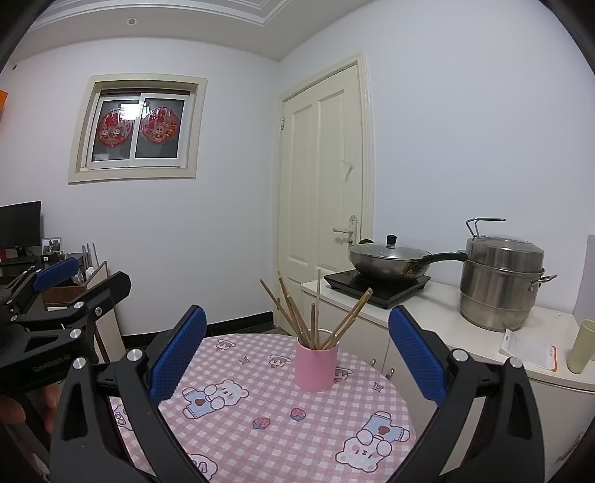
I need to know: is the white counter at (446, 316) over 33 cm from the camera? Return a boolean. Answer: True
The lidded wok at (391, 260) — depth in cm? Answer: 67.0 cm
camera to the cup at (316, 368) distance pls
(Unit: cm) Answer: 37.2 cm
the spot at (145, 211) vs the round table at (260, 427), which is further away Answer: The spot at (145, 211)
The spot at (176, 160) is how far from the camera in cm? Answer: 151.4 cm
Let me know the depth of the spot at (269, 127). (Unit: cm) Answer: 181.6 cm
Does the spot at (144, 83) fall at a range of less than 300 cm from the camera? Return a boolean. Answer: True
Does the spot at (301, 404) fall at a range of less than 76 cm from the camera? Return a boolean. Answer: True
